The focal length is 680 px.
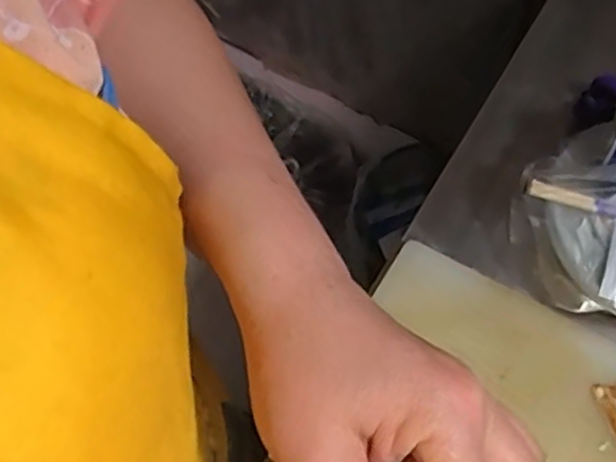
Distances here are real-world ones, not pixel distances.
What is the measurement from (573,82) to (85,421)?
0.55 metres

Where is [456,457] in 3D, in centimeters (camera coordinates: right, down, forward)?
(5.0, 7.5, 22.6)

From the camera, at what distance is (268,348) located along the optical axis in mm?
242

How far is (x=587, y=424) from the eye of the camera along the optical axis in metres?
0.47

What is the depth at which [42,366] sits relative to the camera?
7.27 inches

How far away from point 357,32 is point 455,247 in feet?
1.72

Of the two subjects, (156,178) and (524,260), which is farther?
(524,260)

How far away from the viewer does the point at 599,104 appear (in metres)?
0.56

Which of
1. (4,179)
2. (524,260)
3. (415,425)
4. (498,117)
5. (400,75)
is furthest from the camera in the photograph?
(400,75)

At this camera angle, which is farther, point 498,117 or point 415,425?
point 498,117

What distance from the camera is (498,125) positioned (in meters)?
0.61

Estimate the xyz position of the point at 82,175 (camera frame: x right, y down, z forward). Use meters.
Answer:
(-0.065, -0.016, 0.204)

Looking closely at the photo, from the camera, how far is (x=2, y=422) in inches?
6.98

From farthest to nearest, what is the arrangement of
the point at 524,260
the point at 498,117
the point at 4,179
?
the point at 498,117 → the point at 524,260 → the point at 4,179

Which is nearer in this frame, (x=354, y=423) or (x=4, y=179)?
(x=4, y=179)

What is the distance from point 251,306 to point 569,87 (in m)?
0.47

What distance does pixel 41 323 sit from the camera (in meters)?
0.18

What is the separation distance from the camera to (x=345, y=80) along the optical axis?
3.600 feet

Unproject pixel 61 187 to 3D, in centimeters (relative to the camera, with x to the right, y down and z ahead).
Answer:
(-6.8, -1.2, 19.7)

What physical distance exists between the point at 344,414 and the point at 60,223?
0.347 feet

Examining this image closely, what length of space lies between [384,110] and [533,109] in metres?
0.53

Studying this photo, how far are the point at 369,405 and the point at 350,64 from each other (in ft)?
2.89

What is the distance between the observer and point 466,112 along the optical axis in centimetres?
96.8
